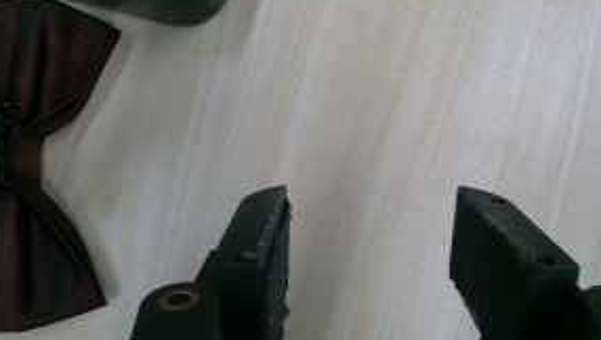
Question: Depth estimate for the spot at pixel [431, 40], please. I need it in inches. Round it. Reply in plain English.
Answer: The camera is separated from the spot at pixel [431, 40] by 7 in.

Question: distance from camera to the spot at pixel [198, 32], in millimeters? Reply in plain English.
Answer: The distance between the lens and the spot at pixel [198, 32] is 183 mm.

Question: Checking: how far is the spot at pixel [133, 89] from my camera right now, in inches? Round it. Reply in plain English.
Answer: From where the picture was taken, the spot at pixel [133, 89] is about 7 in away.

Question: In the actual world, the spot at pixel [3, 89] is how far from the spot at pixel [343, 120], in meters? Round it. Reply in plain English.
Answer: Straight-line distance, the spot at pixel [3, 89] to the spot at pixel [343, 120]: 0.12 m.

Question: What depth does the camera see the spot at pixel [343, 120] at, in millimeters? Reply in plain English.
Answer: The distance from the camera to the spot at pixel [343, 120] is 176 mm.

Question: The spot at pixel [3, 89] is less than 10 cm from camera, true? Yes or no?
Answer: no

